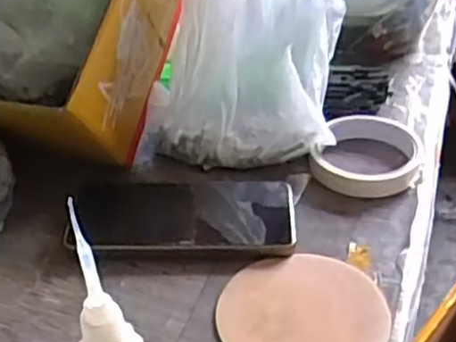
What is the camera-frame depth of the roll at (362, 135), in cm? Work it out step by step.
Edges: (310, 156), (424, 156)
Real size across the view ≈ 9.2 cm
Size in the image = 424 - 310 = 114 px
Focal length ≈ 670 px
Depth = focal length · real size / size in the image = 670 · 9.2 / 114 = 54.1 cm
